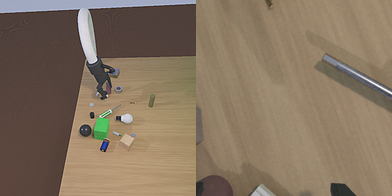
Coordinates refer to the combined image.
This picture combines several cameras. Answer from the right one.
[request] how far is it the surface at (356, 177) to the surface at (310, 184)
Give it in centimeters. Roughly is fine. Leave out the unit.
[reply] 3
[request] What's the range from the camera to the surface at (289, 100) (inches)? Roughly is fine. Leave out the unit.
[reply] 8
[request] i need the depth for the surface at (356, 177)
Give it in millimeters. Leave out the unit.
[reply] 194
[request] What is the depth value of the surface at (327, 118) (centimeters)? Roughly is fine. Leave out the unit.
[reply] 20
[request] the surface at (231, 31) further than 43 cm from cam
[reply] no
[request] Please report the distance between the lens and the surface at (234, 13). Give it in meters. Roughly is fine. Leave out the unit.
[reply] 0.21
